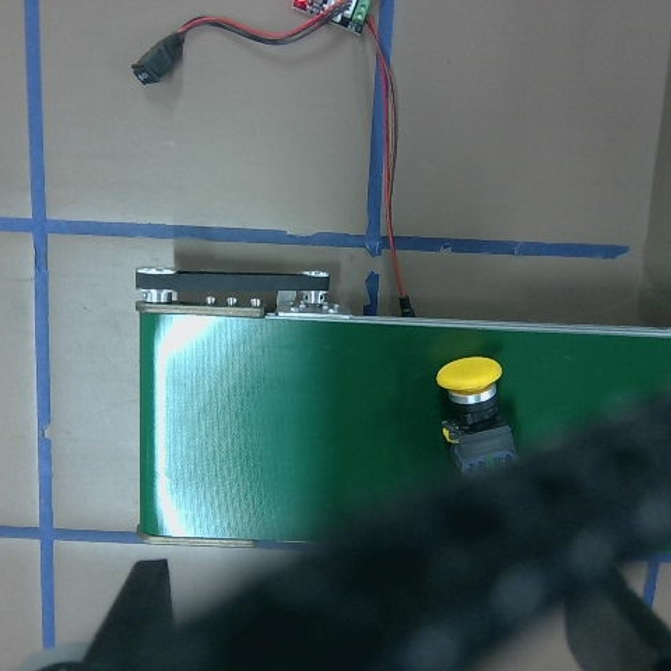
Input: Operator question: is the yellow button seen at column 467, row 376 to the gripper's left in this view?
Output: no
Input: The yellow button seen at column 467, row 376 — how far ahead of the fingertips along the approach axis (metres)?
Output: approximately 0.244 metres
